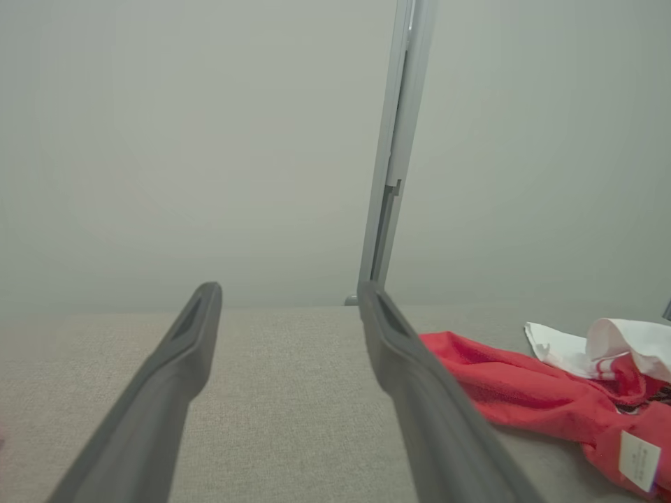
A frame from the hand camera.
<question>what is distance of the spot at (x=426, y=127) to the camera
Use mm. A rough figure will do.</question>
<answer>688</answer>
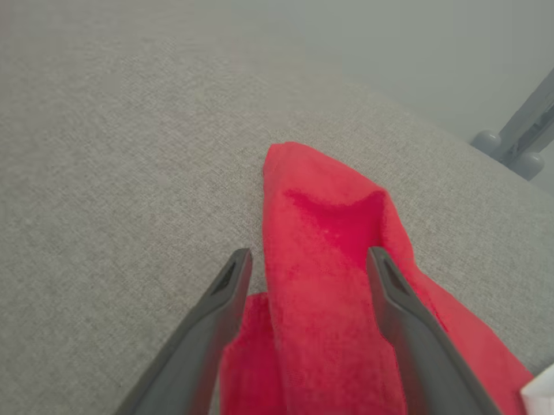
<question>what is distance of the garment near (x=317, y=219) to the camera
Use mm. A rough figure will do.</question>
<answer>130</answer>
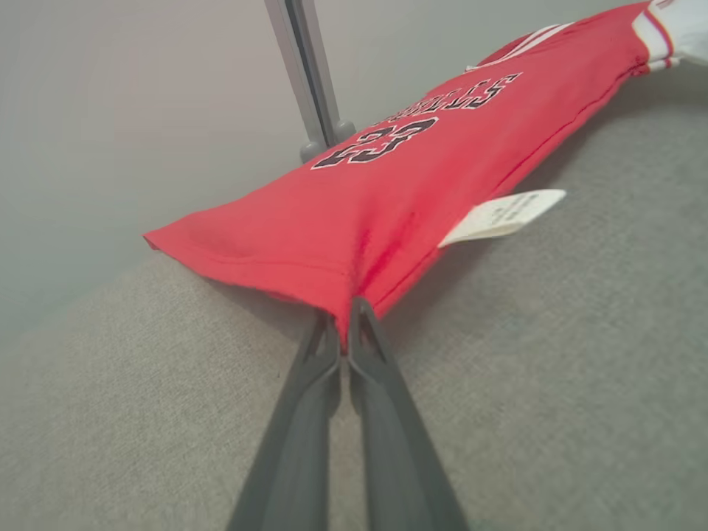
<question>what is distance of the spot at (x=7, y=96) to the camera
Use mm. A rough figure will do.</question>
<answer>346</answer>
